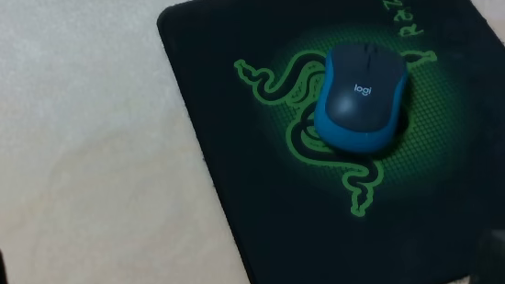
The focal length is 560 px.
Counting only the direction the gripper points, the mouse is ahead of the jaw tips by 25.9 cm.
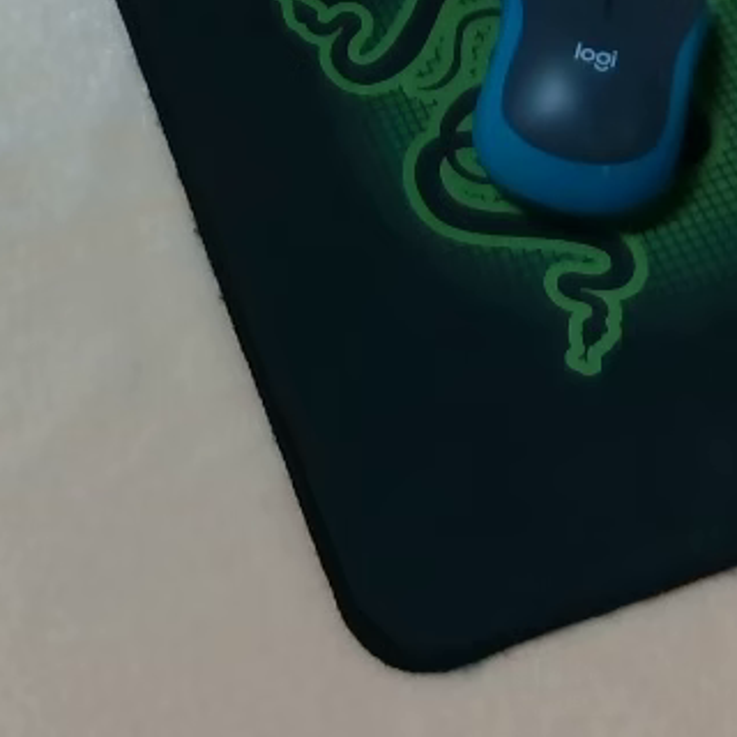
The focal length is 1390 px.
Counting only the direction the gripper points, the mouse is ahead of the jaw tips by 26.2 cm.
